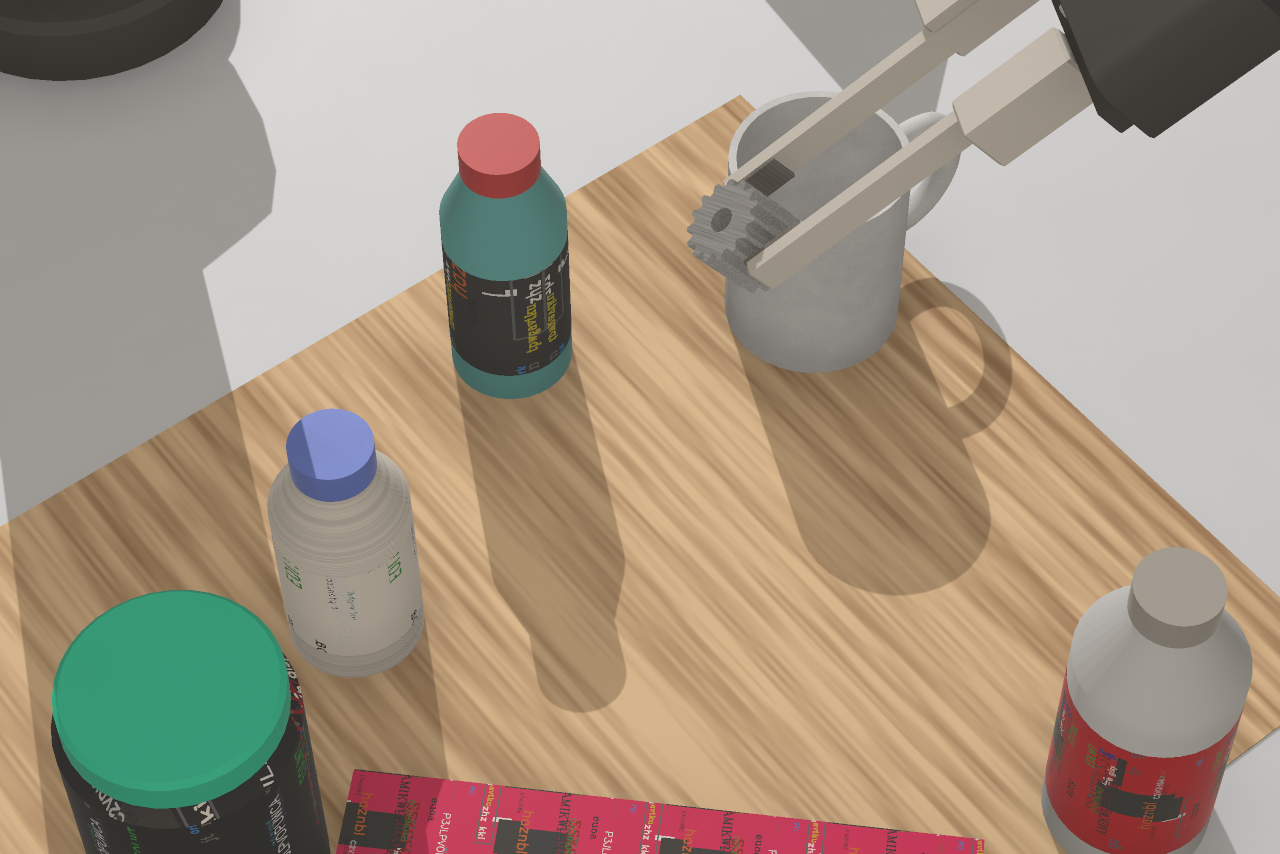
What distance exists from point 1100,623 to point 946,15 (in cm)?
21.1

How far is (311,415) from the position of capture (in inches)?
40.49

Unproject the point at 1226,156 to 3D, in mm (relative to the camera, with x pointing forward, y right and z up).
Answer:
(1244, 243, 112)

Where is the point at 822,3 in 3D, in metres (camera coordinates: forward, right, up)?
(1.297, 0.079, 0.183)

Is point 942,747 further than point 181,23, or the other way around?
point 181,23

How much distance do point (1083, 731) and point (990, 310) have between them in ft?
0.828

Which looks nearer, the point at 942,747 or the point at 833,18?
the point at 942,747

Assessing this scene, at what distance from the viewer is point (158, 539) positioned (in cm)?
113.2

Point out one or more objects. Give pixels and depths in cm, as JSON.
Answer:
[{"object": "gear", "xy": [736, 229], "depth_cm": 91.9}]

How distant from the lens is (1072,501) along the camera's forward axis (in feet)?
3.741

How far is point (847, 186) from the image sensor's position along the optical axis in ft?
3.883

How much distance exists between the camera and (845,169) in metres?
1.176

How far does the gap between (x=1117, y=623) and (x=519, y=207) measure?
0.274 meters

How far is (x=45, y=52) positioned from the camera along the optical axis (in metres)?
1.254

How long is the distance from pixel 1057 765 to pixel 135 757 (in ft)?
1.031

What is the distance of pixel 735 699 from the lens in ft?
3.574

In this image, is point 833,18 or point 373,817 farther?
point 833,18

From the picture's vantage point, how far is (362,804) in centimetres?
104.3
